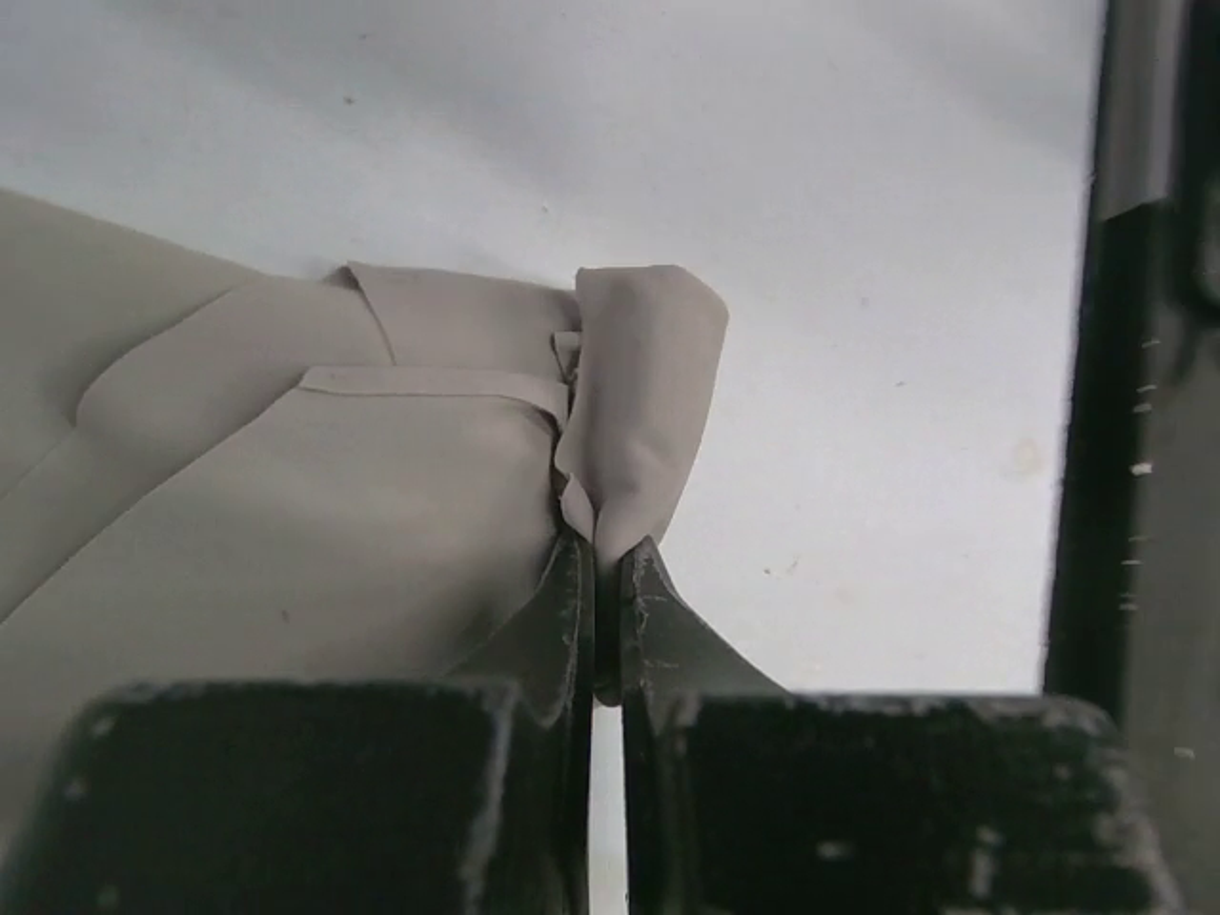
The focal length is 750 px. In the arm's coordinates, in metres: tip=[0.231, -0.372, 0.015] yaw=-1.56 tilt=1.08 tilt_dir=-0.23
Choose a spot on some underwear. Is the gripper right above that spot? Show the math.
Underwear: at (345, 496)
Spot straight below the gripper: (593, 553)
Error right in the image ≈ -0.050 m
Error up in the image ≈ 0.010 m
Image right, in the arm's axes = (cos(yaw), sin(yaw)) = (cos(-1.56), sin(-1.56)) = (0.011, -1.000)
Image up, in the arm's axes = (-sin(yaw), cos(yaw)) = (1.000, 0.011)
Move = error right × image right + error up × image up = -0.050 × (0.011, -1.000) + 0.010 × (1.000, 0.011) = (0.009, 0.050) m
New position = tip + move = (0.231, -0.372) + (0.009, 0.050) = (0.240, -0.322) m
Distance to move = √(0.009² + 0.050²) = 0.051 m
Lined up (within 0.02 m)? 0.051 ≥ 0.02, so no
